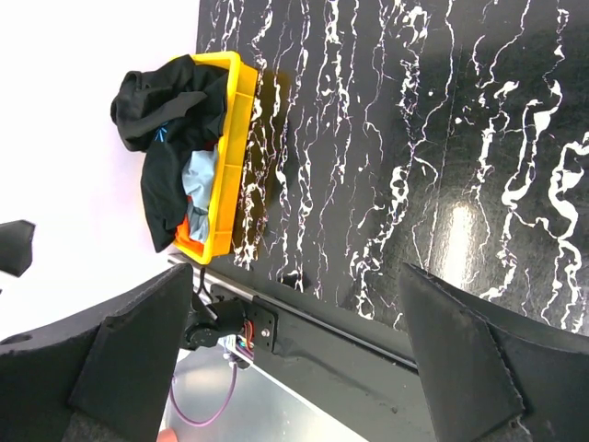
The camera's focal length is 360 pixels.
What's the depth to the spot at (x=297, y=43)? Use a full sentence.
The estimated depth of the spot at (x=297, y=43) from the camera is 0.569 meters.
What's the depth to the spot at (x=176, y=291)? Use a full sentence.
The estimated depth of the spot at (x=176, y=291) from the camera is 0.130 meters.
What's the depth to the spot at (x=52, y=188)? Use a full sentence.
The estimated depth of the spot at (x=52, y=188) from the camera is 0.693 meters.
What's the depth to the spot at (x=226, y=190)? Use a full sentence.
The estimated depth of the spot at (x=226, y=190) from the camera is 0.652 meters.
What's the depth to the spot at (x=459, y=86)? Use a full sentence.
The estimated depth of the spot at (x=459, y=86) from the camera is 0.394 meters.
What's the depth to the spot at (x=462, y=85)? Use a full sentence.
The estimated depth of the spot at (x=462, y=85) from the camera is 0.392 meters.
